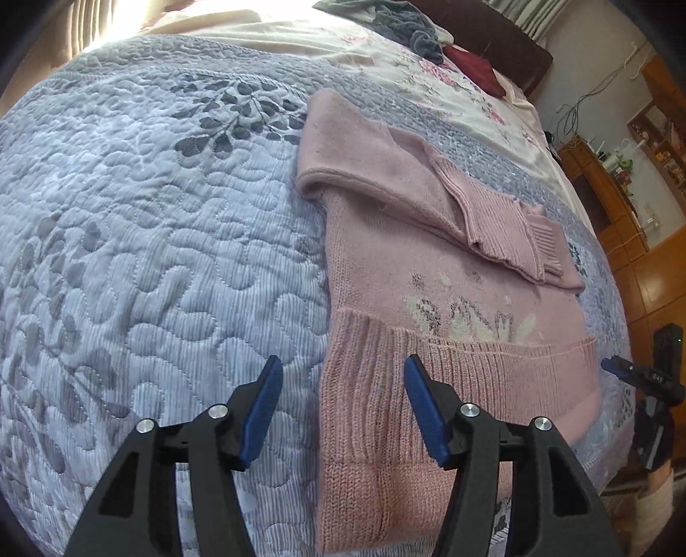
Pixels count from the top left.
Which is at less depth: the surface at (404,79) or the surface at (374,229)? Use a full sentence.

Of the surface at (404,79) and the surface at (374,229), the lower depth value goes to the surface at (374,229).

Depth to the surface at (449,429), please. Use a full sentence.

The surface at (449,429) lies at roughly 7.1 centimeters from the camera.

Estimate the real-world distance between the surface at (404,79) and the surface at (480,464). Use a full sentence.

The real-world distance between the surface at (404,79) and the surface at (480,464) is approximately 68.8 centimeters.

In the actual world, the surface at (449,429) is how far from the surface at (374,229)? Use a full sentence.

The Euclidean distance from the surface at (449,429) to the surface at (374,229) measures 15.8 centimeters.

